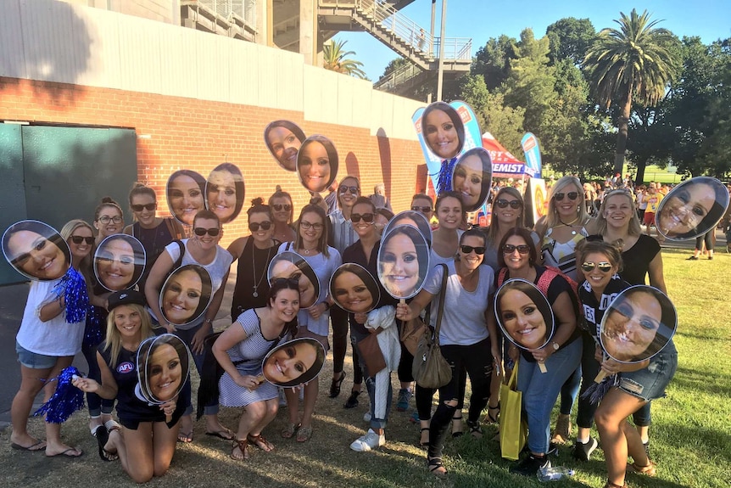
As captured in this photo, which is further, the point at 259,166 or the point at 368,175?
the point at 368,175

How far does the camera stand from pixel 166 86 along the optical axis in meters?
8.32

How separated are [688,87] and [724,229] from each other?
33.5m

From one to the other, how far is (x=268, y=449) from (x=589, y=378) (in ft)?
7.93

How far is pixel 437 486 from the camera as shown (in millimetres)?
3082

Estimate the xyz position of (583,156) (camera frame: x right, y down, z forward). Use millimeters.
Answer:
(19142, -7657, 40406)

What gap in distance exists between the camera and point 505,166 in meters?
15.8

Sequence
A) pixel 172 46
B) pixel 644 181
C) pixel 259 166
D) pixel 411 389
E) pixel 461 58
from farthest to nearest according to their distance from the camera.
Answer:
pixel 644 181 > pixel 461 58 > pixel 259 166 > pixel 172 46 > pixel 411 389

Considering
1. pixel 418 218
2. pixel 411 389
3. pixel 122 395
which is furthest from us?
pixel 411 389

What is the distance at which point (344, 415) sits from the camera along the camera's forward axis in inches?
158

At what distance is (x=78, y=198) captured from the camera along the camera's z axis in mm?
7793

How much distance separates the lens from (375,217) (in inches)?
148

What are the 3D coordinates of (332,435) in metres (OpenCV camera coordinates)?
(-0.26, 1.53, 3.69)

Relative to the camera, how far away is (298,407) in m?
3.83

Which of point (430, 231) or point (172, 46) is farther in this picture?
point (172, 46)

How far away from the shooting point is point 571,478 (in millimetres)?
3174

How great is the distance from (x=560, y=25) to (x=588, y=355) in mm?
71986

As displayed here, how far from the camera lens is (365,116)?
13383mm

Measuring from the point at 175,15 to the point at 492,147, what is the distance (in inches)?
434

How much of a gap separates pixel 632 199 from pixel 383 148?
460 inches

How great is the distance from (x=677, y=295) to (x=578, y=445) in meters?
6.08

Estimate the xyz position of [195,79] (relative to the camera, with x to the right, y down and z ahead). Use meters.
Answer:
(-3.21, -3.11, 8.71)

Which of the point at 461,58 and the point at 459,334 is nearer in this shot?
the point at 459,334
